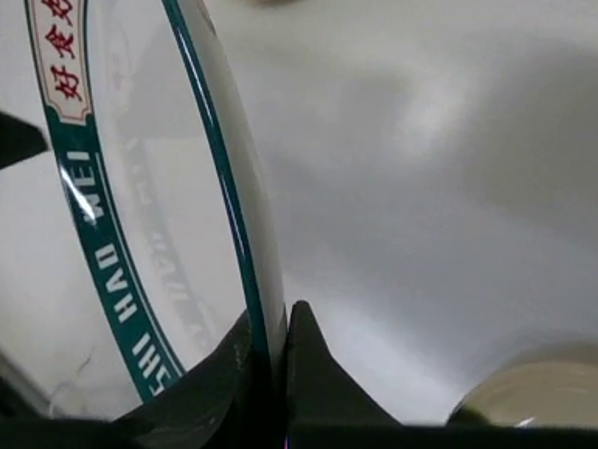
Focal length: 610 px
Compute the depth of the surface at (x=519, y=44) in camera coordinates. Report lengths in inches. Round it. Format: JSON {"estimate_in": 13}
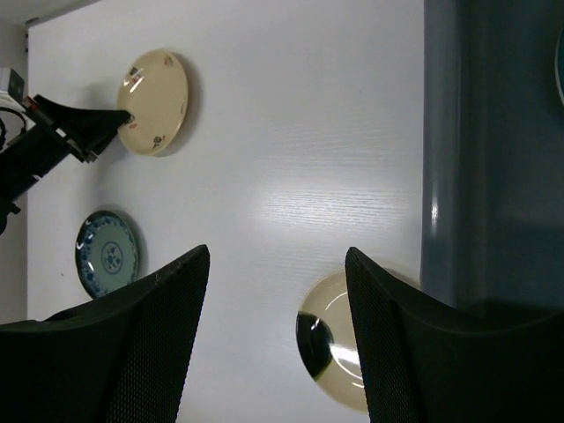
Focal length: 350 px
Compute the depth of the surface at (x=300, y=315) in camera coordinates. Report lengths in inches. Round it. Format: JSON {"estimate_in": 16}
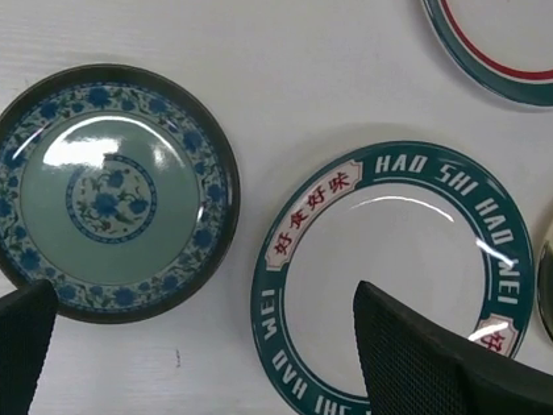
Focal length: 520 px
Compute the depth of the surface at (x=396, y=286) in camera coordinates. Report lengths in inches. Round it. Format: JSON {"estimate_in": 14}
